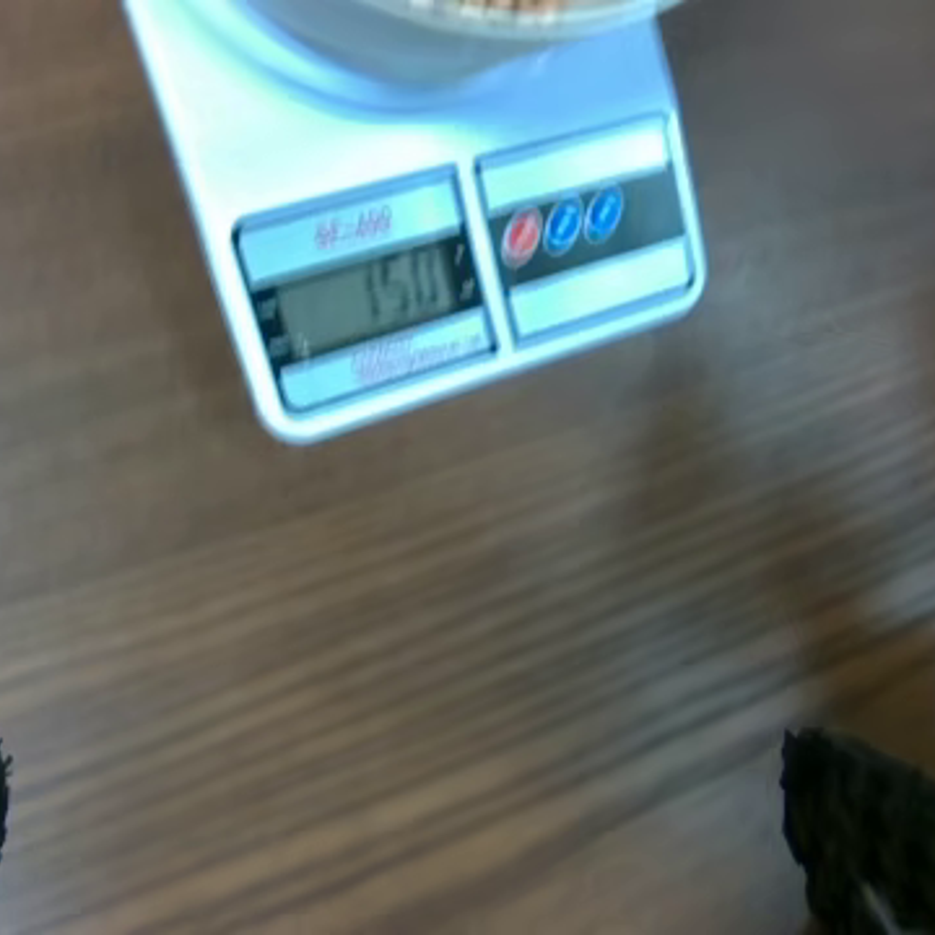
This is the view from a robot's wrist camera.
Are my finger tips less than 300 millimetres off from the scale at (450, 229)?
A. Yes
B. No
A

